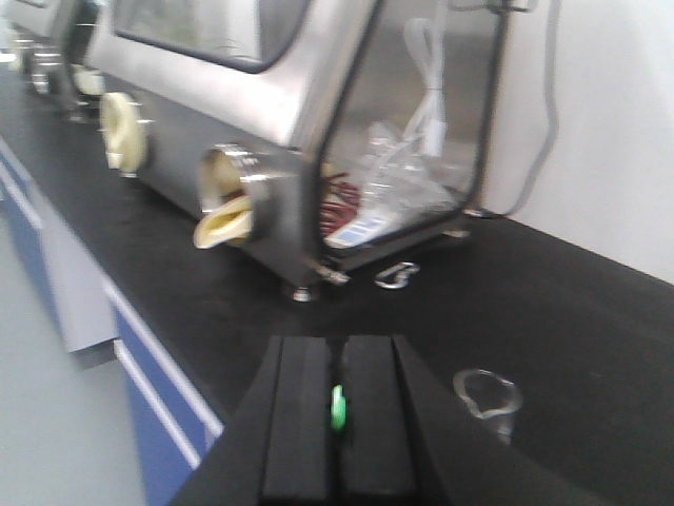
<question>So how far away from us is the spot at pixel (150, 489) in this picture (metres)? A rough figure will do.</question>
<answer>1.11</answer>
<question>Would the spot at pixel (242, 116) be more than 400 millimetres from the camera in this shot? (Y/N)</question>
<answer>Y</answer>
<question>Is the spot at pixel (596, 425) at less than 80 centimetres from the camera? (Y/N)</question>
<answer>Y</answer>
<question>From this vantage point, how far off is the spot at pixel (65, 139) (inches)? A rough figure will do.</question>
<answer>55</answer>
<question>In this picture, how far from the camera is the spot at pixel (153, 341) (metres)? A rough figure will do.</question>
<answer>0.69</answer>
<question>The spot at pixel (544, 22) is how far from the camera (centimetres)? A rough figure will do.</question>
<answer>93</answer>
